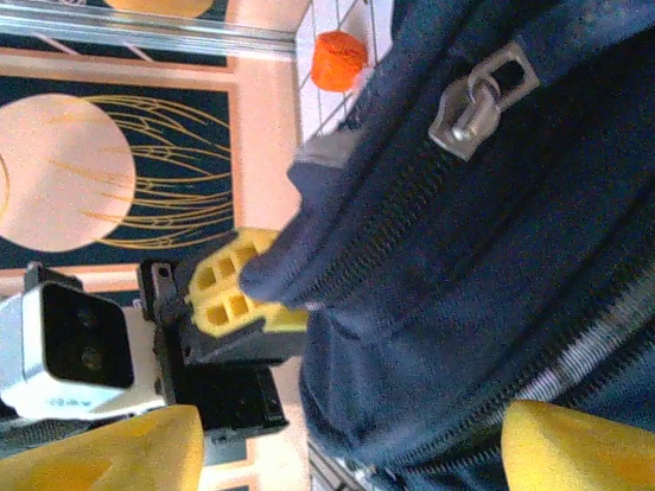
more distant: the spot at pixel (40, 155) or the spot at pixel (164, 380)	the spot at pixel (40, 155)
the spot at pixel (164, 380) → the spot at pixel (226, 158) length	26.7 inches
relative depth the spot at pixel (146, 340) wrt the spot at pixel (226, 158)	-24.5 inches
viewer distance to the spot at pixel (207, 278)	8.5 inches
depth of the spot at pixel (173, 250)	31.6 inches
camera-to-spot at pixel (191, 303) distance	8.4 inches
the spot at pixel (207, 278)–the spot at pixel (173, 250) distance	24.5 inches
